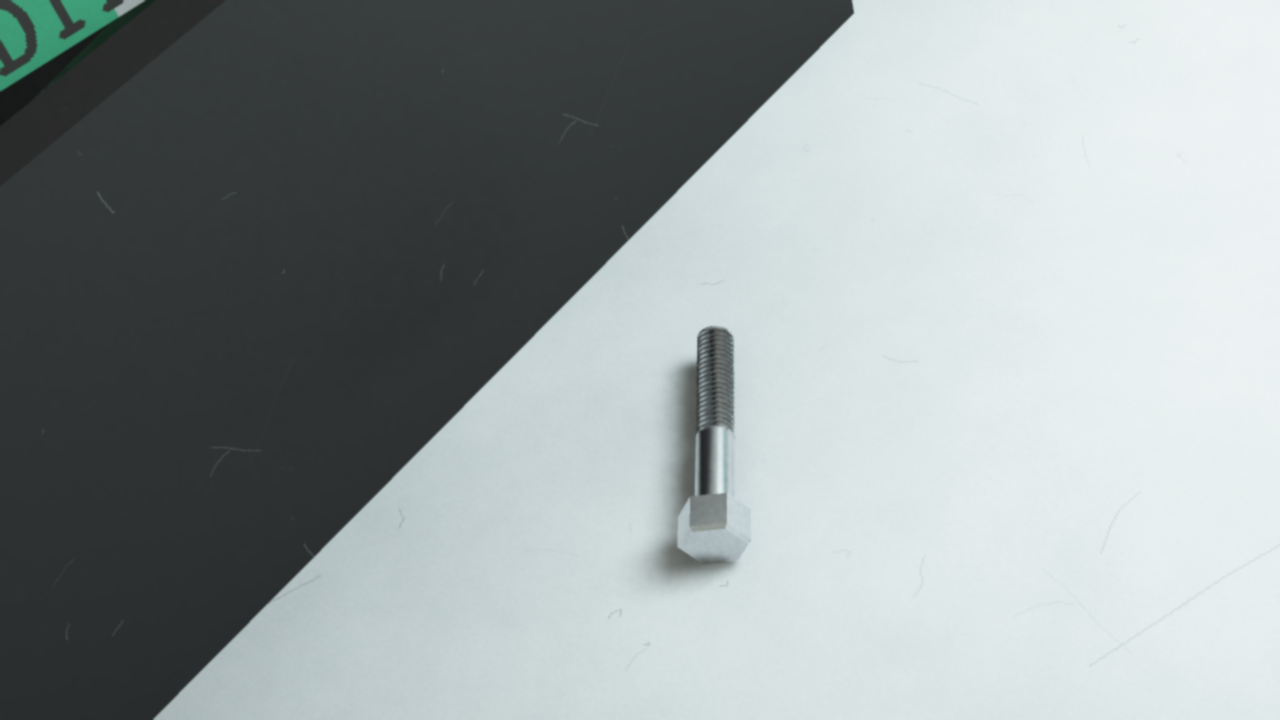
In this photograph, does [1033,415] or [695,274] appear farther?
[695,274]

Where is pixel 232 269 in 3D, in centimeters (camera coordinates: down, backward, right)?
(-1.6, -35.6, -7.4)

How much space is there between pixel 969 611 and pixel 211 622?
0.484 ft

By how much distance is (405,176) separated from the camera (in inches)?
15.01

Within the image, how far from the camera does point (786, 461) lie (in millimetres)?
395

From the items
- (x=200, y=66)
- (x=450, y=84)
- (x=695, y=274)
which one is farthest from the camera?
(x=695, y=274)

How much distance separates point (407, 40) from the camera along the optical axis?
36.7 centimetres

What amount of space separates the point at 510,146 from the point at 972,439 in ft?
0.361

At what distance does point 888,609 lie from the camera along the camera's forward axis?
368 millimetres

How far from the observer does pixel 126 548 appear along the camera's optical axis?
0.363m

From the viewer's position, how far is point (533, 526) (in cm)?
39.8

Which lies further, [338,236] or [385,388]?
[385,388]

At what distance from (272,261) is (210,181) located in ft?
0.079

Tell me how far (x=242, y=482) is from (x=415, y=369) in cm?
4.6

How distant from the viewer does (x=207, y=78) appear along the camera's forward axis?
1.098 feet

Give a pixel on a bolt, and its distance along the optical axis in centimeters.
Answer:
(714, 502), 37.7 centimeters

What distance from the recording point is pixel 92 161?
32.3cm

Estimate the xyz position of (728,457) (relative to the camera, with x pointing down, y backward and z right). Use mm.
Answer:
(19, -388, 17)
